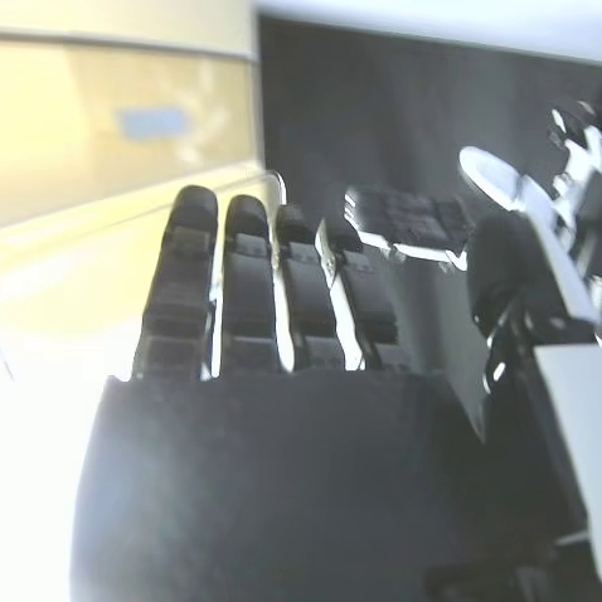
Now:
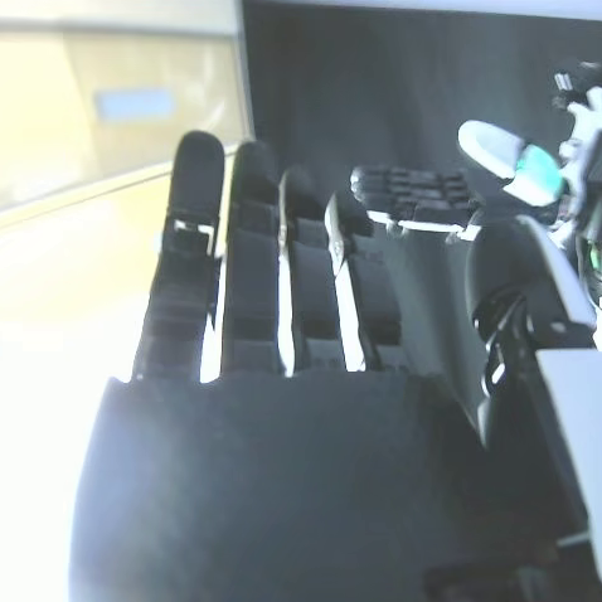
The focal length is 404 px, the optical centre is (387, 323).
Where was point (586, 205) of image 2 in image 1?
[576, 241]
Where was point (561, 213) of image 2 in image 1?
hidden
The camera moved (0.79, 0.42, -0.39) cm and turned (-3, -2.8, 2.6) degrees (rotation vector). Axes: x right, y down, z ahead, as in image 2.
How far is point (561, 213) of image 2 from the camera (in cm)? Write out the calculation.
Same point in image 1: hidden, so can't triangulate
Estimated depth ~ 38.5 cm
